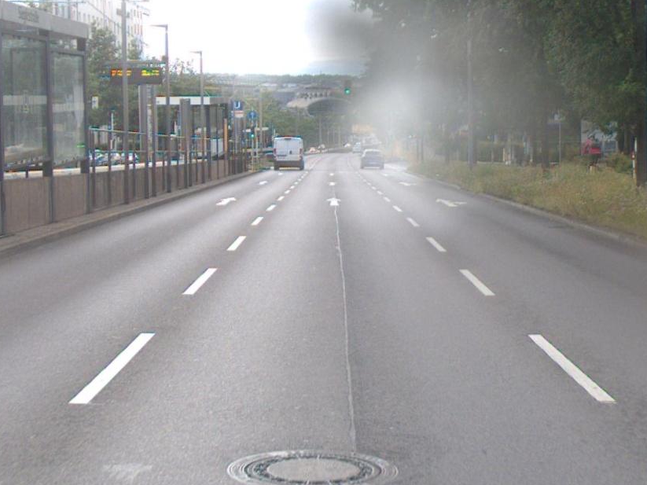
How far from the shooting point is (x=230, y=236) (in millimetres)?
22676

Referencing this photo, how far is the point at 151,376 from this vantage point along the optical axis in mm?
8914

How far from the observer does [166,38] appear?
39896 millimetres

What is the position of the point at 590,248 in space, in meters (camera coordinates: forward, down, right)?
(20.00, 0.08, 4.23)

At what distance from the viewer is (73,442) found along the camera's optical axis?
6933 millimetres

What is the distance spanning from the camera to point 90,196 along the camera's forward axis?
27.2m

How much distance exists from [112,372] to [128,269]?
7.69 meters

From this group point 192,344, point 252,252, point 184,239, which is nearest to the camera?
point 192,344

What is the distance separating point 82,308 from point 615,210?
1370 centimetres

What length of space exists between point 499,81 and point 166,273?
23.2 meters

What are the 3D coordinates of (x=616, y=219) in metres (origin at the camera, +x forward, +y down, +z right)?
(23.63, -0.40, 5.48)

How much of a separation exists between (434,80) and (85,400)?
1999 inches

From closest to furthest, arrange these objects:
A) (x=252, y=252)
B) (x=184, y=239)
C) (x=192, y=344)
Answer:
(x=192, y=344)
(x=252, y=252)
(x=184, y=239)

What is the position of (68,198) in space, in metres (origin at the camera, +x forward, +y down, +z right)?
(24.98, -0.84, -4.98)

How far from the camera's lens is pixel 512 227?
82.4ft

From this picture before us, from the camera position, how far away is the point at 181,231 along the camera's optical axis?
23617 millimetres

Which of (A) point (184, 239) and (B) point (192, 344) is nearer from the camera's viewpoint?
(B) point (192, 344)

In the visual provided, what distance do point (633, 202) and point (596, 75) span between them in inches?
105

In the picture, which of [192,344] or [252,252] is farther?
[252,252]

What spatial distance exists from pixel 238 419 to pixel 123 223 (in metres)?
18.8

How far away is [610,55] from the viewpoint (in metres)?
27.0

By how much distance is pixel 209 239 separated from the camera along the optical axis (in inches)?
859
